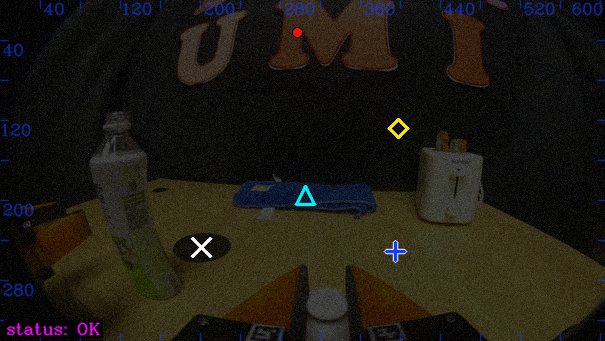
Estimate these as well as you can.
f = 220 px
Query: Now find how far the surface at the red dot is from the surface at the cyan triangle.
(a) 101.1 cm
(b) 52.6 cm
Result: (b) 52.6 cm
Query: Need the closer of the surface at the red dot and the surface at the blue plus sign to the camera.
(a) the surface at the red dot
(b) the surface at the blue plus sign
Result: (b) the surface at the blue plus sign
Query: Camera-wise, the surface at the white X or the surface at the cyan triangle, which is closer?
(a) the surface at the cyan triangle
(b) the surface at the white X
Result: (b) the surface at the white X
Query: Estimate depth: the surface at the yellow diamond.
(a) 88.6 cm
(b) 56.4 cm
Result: (b) 56.4 cm
